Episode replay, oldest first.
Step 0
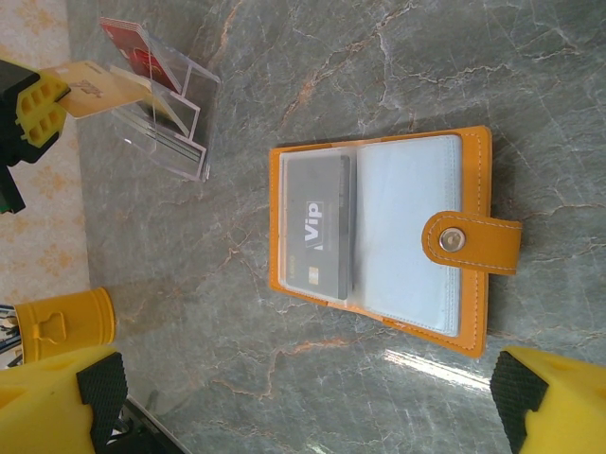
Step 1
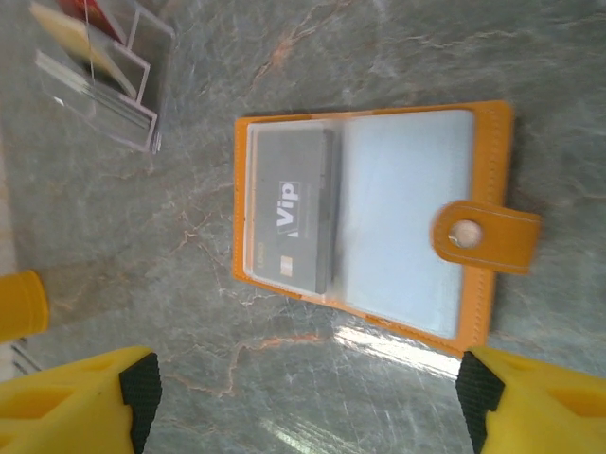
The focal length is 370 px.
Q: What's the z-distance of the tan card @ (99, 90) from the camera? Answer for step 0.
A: 28.5 cm.
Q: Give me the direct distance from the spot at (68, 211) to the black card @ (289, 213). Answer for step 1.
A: 33.8 cm.
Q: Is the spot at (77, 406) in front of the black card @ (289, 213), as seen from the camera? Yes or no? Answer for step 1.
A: Yes.
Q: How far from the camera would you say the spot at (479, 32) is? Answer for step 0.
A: 16.8 cm.
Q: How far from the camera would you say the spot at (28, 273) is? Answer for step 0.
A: 63.7 cm.
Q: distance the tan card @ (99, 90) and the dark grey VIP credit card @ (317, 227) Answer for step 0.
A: 20.5 cm.
